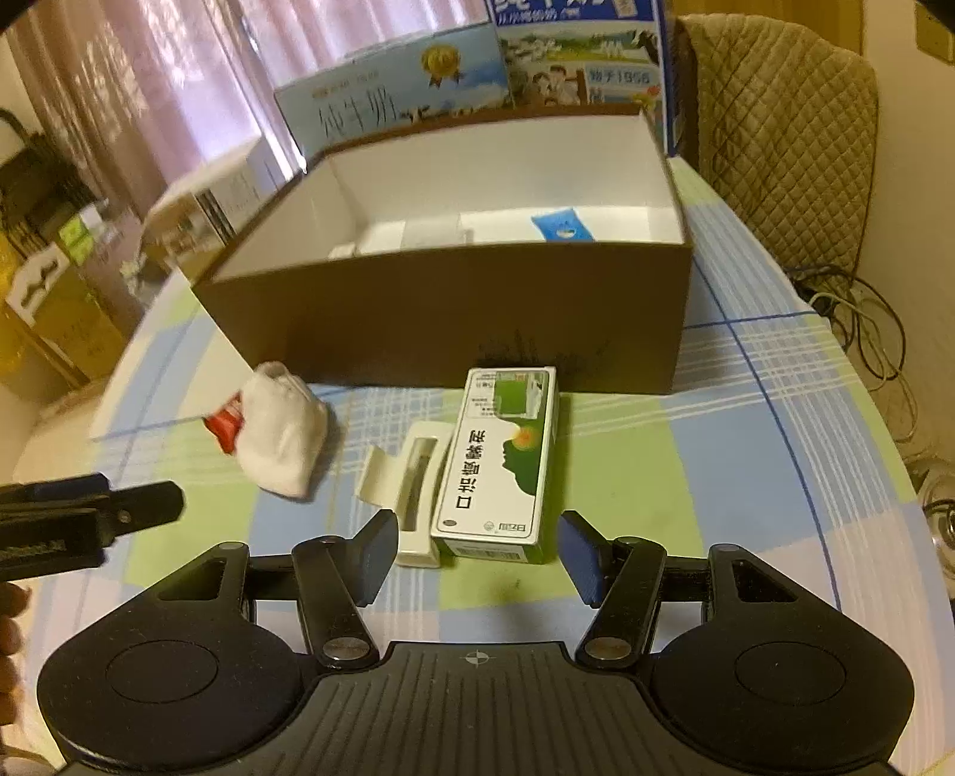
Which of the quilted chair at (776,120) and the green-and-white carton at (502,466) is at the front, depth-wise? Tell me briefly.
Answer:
The green-and-white carton.
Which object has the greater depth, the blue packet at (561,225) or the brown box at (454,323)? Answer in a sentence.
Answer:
The blue packet is further away.
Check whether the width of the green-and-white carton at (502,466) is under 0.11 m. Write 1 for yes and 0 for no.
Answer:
1
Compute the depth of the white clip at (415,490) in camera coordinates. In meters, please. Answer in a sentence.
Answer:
The depth is 0.245 m.
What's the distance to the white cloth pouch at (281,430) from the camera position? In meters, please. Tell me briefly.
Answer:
About 0.283 m.
